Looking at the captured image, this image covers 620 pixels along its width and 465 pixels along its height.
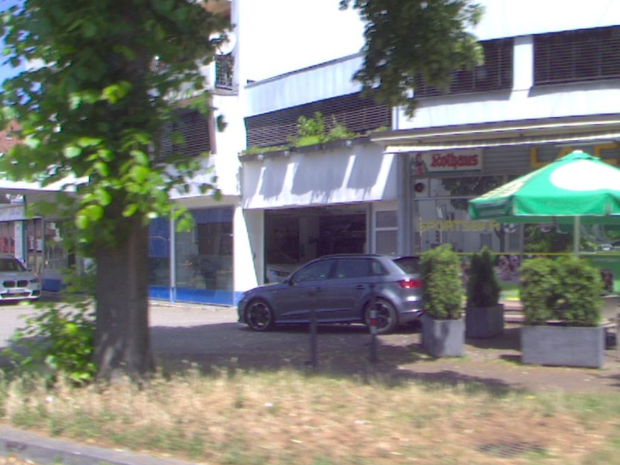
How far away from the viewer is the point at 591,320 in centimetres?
863

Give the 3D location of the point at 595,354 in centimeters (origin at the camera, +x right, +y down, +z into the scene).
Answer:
(350, 143, 852)

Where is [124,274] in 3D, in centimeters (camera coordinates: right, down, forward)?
(-157, 36, 657)

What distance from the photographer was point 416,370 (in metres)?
9.14

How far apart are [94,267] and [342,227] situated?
2509cm

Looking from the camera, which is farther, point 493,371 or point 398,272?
point 398,272

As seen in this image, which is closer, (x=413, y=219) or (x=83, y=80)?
(x=83, y=80)

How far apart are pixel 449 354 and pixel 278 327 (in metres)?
6.21

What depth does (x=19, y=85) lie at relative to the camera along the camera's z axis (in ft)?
20.1

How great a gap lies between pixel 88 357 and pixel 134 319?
1.90 feet

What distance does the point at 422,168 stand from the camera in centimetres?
1557

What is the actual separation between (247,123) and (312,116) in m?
2.41

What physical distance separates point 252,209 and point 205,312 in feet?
10.1

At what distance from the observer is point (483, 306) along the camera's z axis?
11801mm

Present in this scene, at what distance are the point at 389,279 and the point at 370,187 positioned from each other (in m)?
4.27

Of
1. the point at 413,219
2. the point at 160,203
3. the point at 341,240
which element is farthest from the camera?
the point at 341,240

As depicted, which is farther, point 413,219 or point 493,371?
point 413,219

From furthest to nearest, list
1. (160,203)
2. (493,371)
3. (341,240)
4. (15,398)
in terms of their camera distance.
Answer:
(341,240) → (493,371) → (15,398) → (160,203)

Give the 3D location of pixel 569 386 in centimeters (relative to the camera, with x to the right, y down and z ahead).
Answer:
(285, 163, 765)

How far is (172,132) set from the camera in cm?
621

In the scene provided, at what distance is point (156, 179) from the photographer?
5874mm

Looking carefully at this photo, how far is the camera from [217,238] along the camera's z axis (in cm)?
2902

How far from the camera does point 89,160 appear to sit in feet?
19.2
